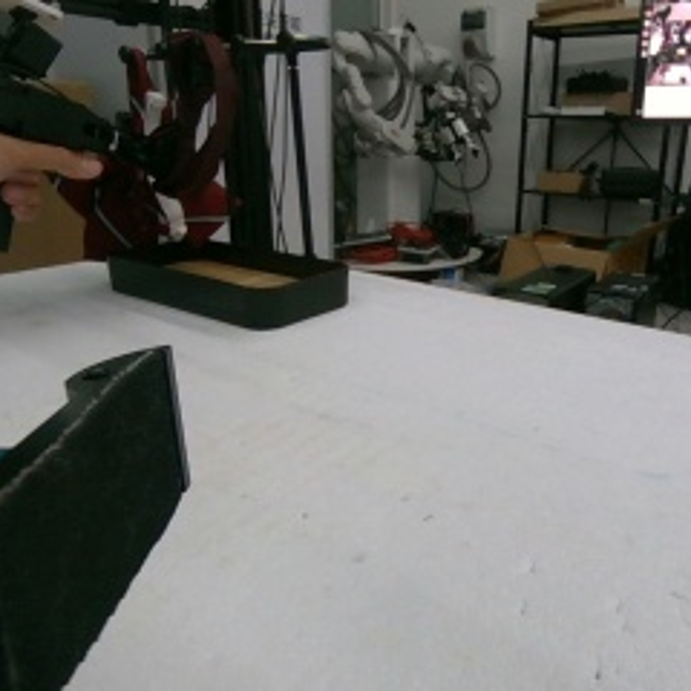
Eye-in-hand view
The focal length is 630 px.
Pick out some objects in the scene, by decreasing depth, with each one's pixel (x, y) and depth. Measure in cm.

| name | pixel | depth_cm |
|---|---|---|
| cardboard box | [551, 179] | 306.1 |
| cardboard box | [614, 102] | 291.6 |
| cardboard box | [522, 254] | 274.4 |
| black tray | [289, 289] | 43.0 |

